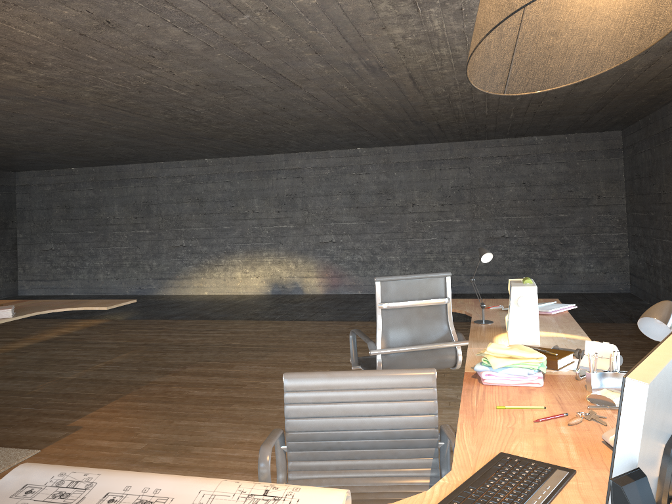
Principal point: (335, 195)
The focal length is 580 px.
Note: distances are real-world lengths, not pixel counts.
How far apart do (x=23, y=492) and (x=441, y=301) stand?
7.30 ft

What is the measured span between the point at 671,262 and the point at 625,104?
2.05 m

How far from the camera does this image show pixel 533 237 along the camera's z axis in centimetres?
961

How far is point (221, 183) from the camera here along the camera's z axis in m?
11.0

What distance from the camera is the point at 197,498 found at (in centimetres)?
127

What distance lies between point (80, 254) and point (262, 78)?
8.62 meters

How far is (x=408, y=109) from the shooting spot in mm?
6623

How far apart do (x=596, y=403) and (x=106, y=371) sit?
4.66 m

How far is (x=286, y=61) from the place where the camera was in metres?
4.34

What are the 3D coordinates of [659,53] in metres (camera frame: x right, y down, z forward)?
(2.54, -1.12, 4.55)

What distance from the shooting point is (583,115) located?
7531mm

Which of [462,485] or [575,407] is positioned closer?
[462,485]

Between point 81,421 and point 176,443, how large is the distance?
2.97 ft

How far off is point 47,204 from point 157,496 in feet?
39.7

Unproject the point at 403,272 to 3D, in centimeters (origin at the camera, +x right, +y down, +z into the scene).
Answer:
(118, 135, 1014)

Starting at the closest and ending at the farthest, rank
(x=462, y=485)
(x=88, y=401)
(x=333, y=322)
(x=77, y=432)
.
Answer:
(x=462, y=485), (x=77, y=432), (x=88, y=401), (x=333, y=322)

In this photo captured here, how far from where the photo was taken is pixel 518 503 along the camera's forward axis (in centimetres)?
120

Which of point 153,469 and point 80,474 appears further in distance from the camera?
point 153,469

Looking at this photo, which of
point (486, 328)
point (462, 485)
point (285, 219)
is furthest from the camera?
point (285, 219)

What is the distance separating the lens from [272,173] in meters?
10.8

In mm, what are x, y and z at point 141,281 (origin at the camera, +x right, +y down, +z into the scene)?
(-3841, 1687, 11435)

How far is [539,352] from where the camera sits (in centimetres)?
209

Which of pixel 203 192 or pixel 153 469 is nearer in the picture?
pixel 153 469
